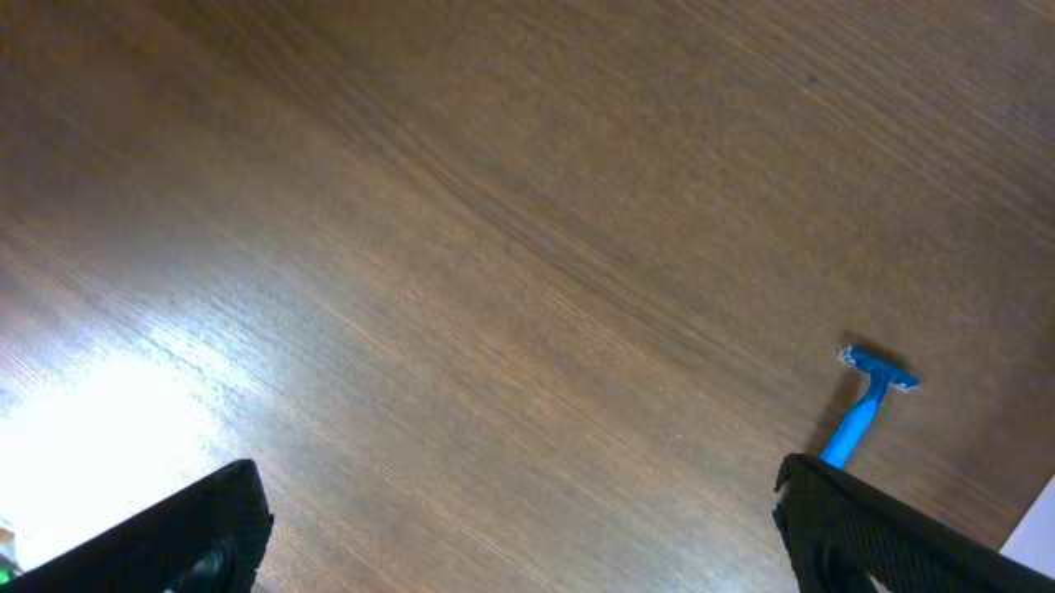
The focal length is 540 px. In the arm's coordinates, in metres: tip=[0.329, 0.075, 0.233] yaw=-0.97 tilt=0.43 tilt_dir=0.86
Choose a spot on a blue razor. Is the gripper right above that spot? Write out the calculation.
Blue razor: at (887, 376)
Going straight down, the gripper lands at: (573, 336)
Error right in the image ≈ 0.183 m
Error up in the image ≈ -0.018 m
Image right, in the arm's axes = (cos(yaw), sin(yaw)) = (cos(-0.97), sin(-0.97)) = (0.565, -0.825)
Image up, in the arm's axes = (-sin(yaw), cos(yaw)) = (0.825, 0.565)
Move = error right × image right + error up × image up = 0.183 × (0.565, -0.825) + (-0.018) × (0.825, 0.565) = (0.089, -0.161) m
Target = tip + move = (0.329, 0.075) + (0.089, -0.161) = (0.418, -0.086) m
Distance to move = √(0.089² + (-0.161)²) = 0.184 m
Lined up (within 0.02 m)? 0.184 ≥ 0.02, so no
